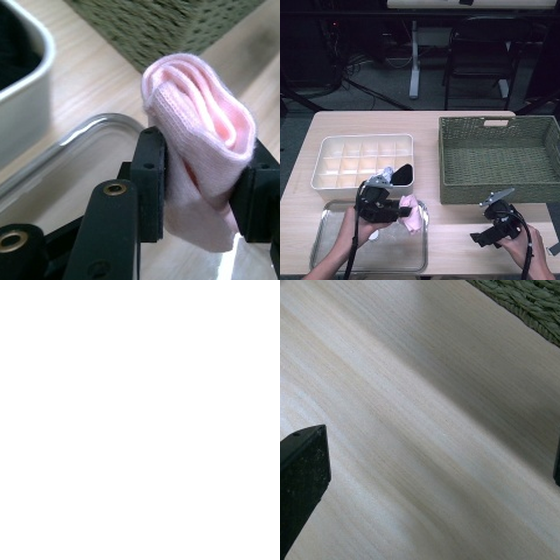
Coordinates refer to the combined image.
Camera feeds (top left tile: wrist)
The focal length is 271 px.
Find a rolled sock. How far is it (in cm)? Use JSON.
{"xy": [199, 146], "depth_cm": 8.4}
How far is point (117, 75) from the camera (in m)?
0.239
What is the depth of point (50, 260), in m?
0.063
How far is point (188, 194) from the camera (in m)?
0.094
